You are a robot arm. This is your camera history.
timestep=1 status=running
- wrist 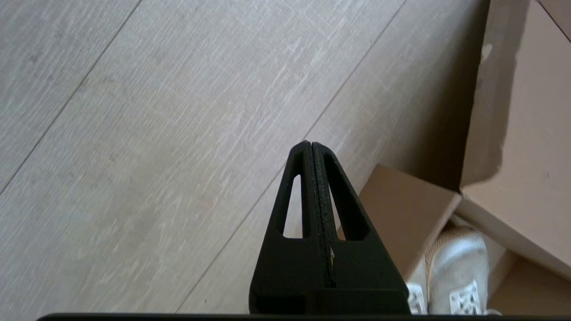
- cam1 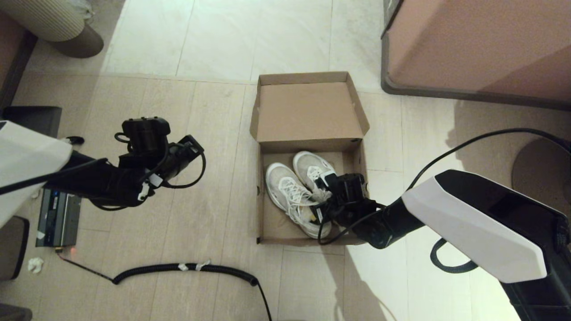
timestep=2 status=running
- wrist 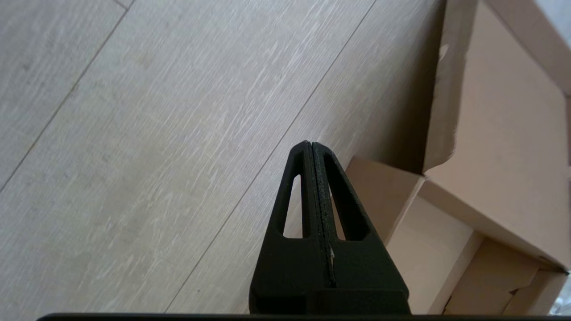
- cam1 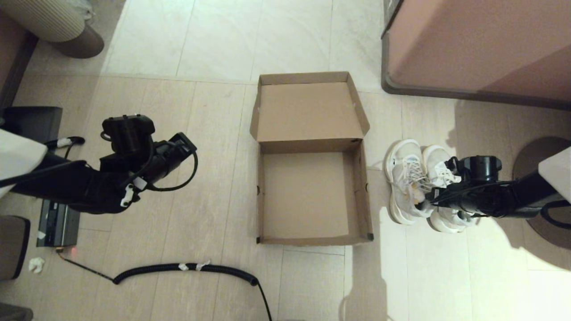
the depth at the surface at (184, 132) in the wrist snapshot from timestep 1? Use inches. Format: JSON {"value_in": 11.1}
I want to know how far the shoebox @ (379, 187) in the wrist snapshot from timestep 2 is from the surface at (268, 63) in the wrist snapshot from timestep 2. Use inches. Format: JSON {"value_in": 7.2}
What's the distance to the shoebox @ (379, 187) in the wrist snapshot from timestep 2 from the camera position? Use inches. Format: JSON {"value_in": 12.2}
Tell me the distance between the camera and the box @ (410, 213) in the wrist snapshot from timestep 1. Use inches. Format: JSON {"value_in": 10.9}
